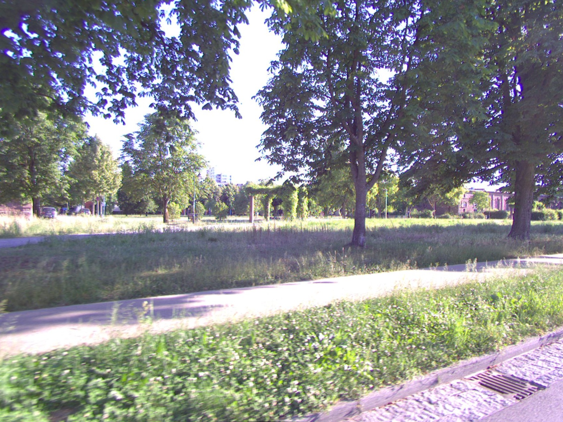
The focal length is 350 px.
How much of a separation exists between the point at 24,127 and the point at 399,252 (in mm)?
29266

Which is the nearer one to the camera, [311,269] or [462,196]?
[311,269]

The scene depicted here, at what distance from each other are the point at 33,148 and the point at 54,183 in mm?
2999

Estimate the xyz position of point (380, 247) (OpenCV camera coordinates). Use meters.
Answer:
(2.84, 1.02, 10.09)

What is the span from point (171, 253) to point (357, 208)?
586 centimetres

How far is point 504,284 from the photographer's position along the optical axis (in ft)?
19.6

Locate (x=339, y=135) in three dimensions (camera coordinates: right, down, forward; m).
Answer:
(2.20, -2.78, 13.44)

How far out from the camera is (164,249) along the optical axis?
8283 mm

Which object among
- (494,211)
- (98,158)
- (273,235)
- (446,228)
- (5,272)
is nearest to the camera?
(5,272)

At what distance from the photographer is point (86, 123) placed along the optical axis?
10.7 m

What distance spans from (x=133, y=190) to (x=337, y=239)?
26412mm

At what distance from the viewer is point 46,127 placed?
2640cm

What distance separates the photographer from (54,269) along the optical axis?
5.87m

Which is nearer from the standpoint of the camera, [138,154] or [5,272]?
[5,272]

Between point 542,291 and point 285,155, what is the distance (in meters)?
8.51

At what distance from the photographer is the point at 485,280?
587cm

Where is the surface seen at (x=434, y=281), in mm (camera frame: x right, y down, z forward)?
(2681, 1193, 6202)

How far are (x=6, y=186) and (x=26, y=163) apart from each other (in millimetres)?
3143

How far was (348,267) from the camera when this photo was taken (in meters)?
7.86

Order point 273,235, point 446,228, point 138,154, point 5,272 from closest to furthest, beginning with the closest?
point 5,272 < point 273,235 < point 446,228 < point 138,154

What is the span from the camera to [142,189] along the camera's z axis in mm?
34633

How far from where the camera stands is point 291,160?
453 inches

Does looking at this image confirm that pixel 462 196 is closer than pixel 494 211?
No
